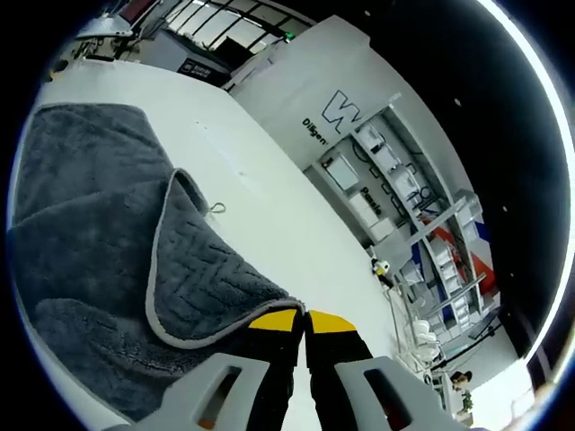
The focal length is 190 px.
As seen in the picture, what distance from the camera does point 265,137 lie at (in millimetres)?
895

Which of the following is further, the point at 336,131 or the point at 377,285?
the point at 336,131

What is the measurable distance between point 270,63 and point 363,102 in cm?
144.0

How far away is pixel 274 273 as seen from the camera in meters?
0.353

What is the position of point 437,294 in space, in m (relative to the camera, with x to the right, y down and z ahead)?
(2.707, 1.381, 2.790)

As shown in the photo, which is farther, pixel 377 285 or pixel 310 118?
pixel 310 118

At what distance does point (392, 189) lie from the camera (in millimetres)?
2496

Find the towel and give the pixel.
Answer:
(99, 260)

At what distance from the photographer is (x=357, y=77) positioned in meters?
2.019

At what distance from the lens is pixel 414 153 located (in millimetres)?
2062

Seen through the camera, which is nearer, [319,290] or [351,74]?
[319,290]

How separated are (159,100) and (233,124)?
13.93 inches

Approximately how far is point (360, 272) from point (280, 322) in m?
0.756

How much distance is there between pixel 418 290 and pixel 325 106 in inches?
122.35

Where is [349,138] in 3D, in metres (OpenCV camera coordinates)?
(0.707, -1.180, 2.384)

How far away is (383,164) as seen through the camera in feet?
6.549

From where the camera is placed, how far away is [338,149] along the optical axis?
97.54 inches

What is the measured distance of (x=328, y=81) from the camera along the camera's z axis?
6.906ft
